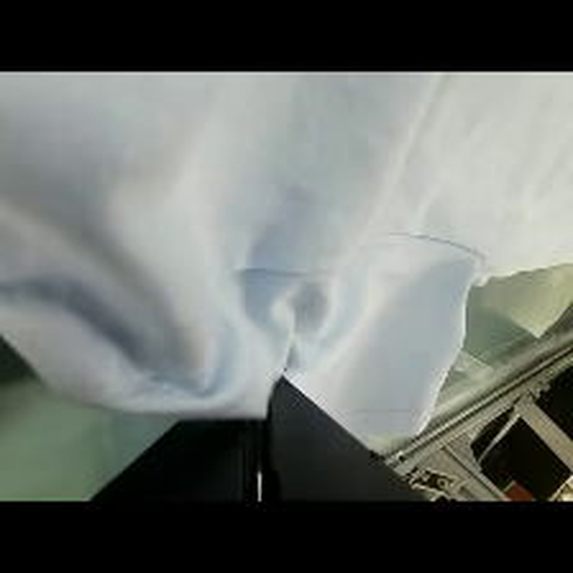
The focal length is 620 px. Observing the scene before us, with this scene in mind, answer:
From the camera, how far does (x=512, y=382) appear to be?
0.54m

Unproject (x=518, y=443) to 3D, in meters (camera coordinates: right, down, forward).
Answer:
(0.241, 0.141, 0.589)

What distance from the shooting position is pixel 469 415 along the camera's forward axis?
0.49 m

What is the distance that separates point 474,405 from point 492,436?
4.32 inches

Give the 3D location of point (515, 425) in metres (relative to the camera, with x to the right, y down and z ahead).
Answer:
(0.239, 0.124, 0.590)

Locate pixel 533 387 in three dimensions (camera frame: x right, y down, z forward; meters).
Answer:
(0.250, 0.086, 0.578)

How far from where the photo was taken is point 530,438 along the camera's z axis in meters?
0.58

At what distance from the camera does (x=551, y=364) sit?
1.944ft

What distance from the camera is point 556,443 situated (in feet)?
1.84

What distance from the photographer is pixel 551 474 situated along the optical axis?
0.57 metres

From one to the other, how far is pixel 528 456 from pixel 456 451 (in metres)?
0.14

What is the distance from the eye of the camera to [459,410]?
1.552ft

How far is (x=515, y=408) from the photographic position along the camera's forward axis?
573 millimetres

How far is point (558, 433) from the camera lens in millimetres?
559
